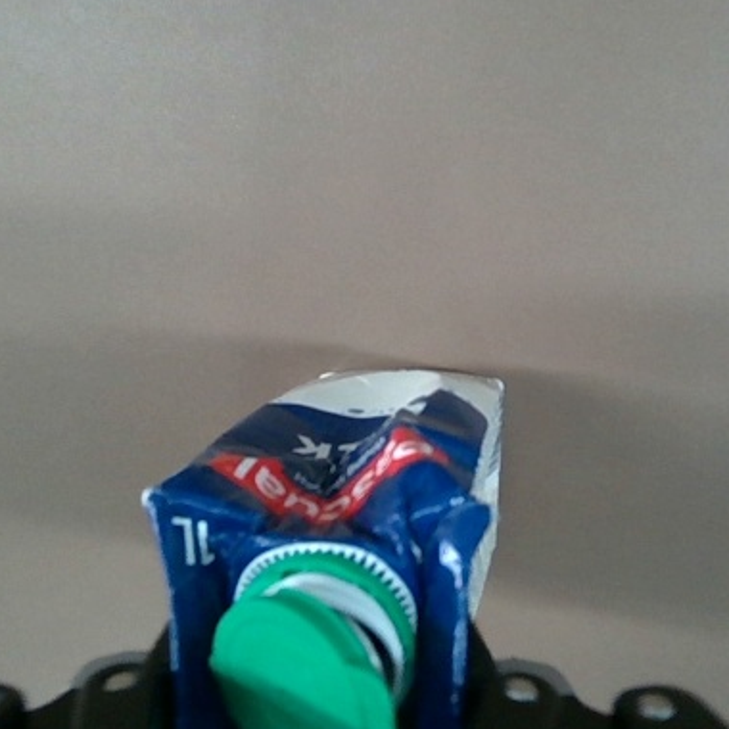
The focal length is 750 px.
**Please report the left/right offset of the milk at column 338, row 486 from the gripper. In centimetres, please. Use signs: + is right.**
0.3

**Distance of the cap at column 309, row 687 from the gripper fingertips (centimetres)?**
5.9

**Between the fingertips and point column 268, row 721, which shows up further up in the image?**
the fingertips

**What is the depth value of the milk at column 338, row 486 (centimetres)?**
13.2

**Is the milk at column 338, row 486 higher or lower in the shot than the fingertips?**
higher

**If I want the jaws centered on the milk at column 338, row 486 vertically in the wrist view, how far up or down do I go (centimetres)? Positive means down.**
-4.0

